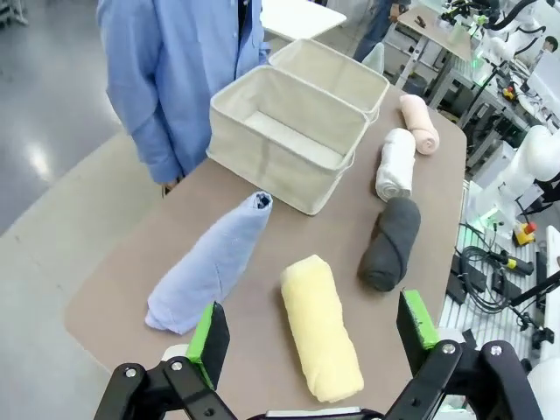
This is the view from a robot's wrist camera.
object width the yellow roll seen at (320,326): 80 mm.
